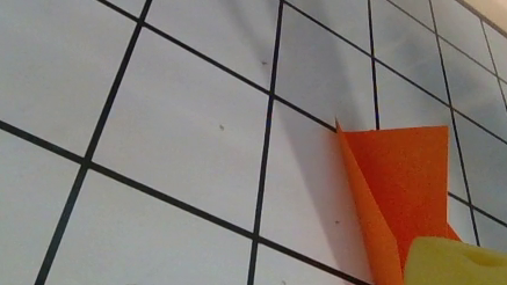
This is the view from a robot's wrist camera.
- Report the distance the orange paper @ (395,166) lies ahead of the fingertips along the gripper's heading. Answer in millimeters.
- 172mm or so.
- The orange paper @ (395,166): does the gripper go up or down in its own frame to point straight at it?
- Move down.
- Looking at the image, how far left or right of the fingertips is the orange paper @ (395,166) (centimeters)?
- About 12.9cm right, I think.
